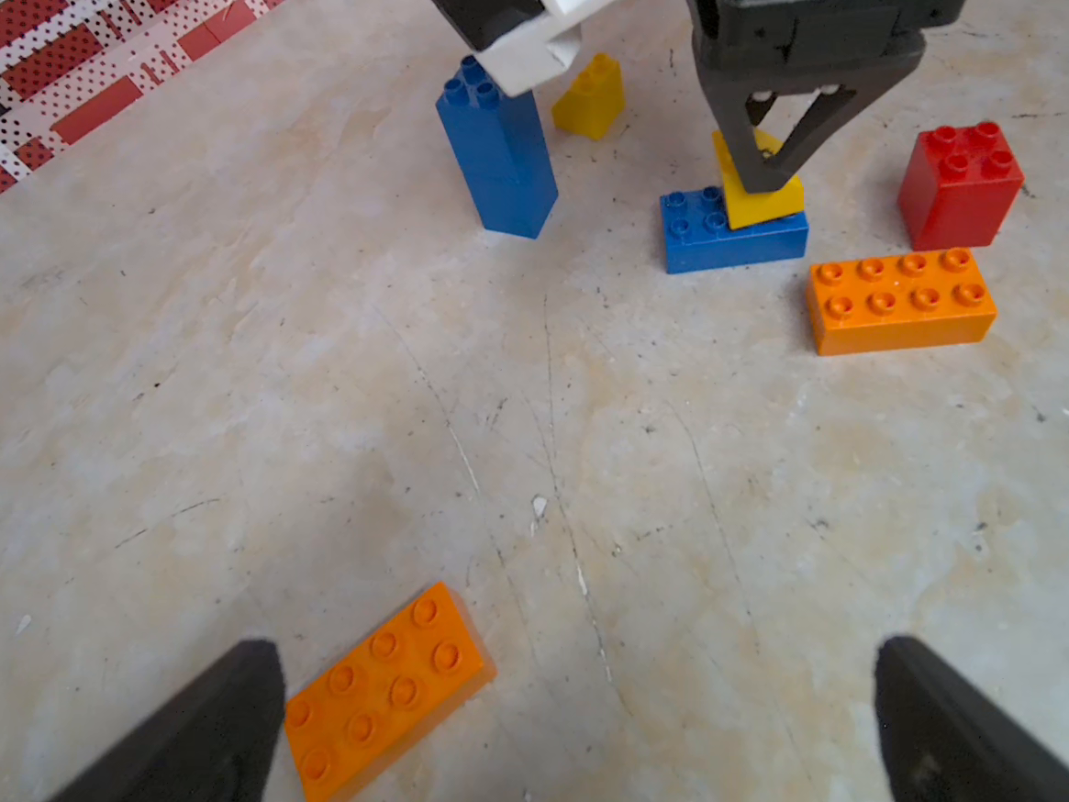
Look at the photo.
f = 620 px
<question>If the centre marker had to be moved to sit on the blue brick at column 715, row 240, should the marker go left or right?</question>
<answer>right</answer>
<question>After a quarter turn counterclockwise, is the loose orange brick at column 387, row 690 below or above the spare yellow brick at column 593, row 97?</question>
<answer>below</answer>
<question>Between the loose orange brick at column 387, row 690 and the spare yellow brick at column 593, row 97, which would min() with key set to pixel x return, the loose orange brick at column 387, row 690 or the spare yellow brick at column 593, row 97?</question>
<answer>the loose orange brick</answer>
<question>Which has less clearance from the photo's top edge, the loose orange brick at column 387, row 690 or the spare yellow brick at column 593, row 97?</question>
<answer>the spare yellow brick</answer>
<question>If objects in the photo were listed from top to bottom, which of the loose orange brick at column 387, row 690 or the spare yellow brick at column 593, row 97 would come earlier?</question>
<answer>the spare yellow brick</answer>
<question>Someone ordered these by distance from the lens, farthest first: the spare yellow brick at column 593, row 97, then the loose orange brick at column 387, row 690. Is that wrong or correct?</question>
<answer>correct</answer>
